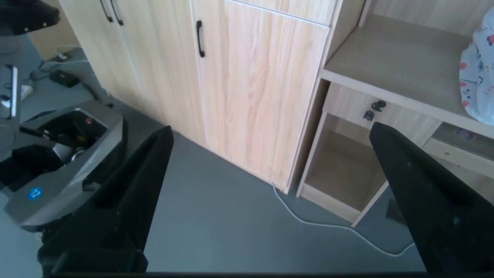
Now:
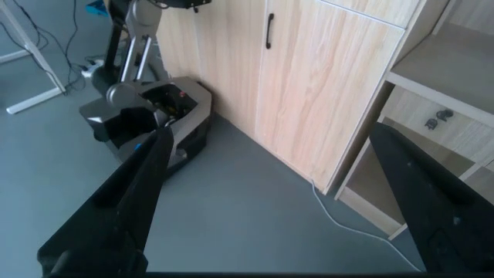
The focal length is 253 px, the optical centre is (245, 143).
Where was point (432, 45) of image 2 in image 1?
[360, 37]
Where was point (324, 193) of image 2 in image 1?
[286, 192]
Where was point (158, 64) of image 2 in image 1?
[94, 82]
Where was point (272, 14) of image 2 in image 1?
[199, 21]
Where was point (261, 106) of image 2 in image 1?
[208, 115]
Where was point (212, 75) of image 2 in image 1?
[152, 89]
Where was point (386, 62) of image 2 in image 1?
[318, 61]
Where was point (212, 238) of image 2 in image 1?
[176, 262]
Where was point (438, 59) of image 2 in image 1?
[366, 51]
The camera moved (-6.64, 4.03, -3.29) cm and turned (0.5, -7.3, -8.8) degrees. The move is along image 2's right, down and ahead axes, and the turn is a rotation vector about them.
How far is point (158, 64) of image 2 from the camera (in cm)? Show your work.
Same point in image 1: (94, 82)
Lens distortion: small
Without the rotation = (94, 82) rotated by (-0.5, 7.3, 8.8) degrees = (145, 69)
Parallax in x = 145 − 158 = -13 px
Pixels from centre = 145 − 245 = -100 px
Depth = (focal length × move right − pixels from centre × move ahead) ÷ parallax = (253 × (-6.64) − (-100) × (-3.29)) ÷ (-13) = (-1679.92 − 329) ÷ (-13) = -2008.92 ÷ (-13) = 154.5 cm
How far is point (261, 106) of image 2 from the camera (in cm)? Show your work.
Same point in image 1: (208, 115)
Lens distortion: small
Without the rotation = (208, 115) rotated by (-0.5, 7.3, 8.8) degrees = (245, 115)
Parallax in x = 245 − 261 = -16 px
Pixels from centre = 245 − 245 = 0 px
Depth = (focal length × move right − pixels from centre × move ahead) ÷ parallax = (253 × (-6.64) − 0 × (-3.29)) ÷ (-16) = (-1679.92 − 0) ÷ (-16) = -1679.92 ÷ (-16) = 105.0 cm
